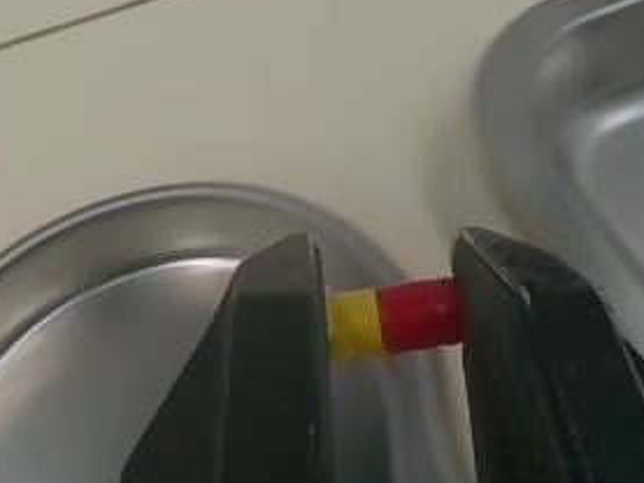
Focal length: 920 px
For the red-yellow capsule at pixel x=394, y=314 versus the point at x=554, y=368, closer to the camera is the point at x=554, y=368.
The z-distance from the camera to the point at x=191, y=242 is 20.7 cm.
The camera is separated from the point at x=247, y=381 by 7.2 cm.
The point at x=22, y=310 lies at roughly 20.0 cm from the camera.
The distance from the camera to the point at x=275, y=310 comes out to 7.9 cm.
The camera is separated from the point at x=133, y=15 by 27.4 cm.
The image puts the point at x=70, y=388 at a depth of 19.7 cm.
